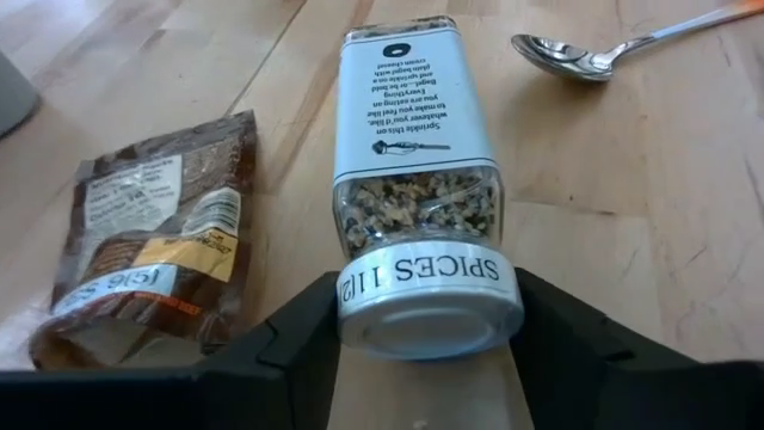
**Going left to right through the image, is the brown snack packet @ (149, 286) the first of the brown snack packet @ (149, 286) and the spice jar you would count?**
Yes.

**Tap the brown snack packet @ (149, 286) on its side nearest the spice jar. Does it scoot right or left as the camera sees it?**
Left.

